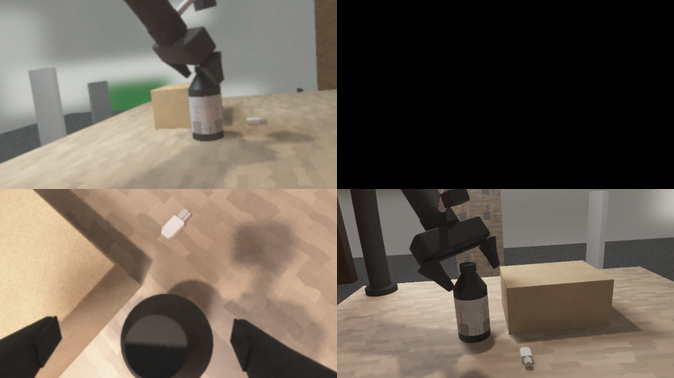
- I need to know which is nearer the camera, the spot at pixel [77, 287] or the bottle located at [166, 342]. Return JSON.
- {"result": "bottle located at [166, 342]"}
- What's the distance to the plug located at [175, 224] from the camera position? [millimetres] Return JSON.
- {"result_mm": 250}
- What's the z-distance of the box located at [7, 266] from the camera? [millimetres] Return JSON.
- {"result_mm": 166}
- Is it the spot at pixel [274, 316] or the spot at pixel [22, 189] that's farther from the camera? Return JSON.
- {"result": "spot at pixel [274, 316]"}
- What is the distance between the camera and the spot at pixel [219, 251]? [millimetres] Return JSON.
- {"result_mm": 252}
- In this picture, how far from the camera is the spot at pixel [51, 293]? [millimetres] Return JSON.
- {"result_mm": 158}
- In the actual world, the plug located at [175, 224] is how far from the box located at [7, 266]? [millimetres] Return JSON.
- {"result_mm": 176}
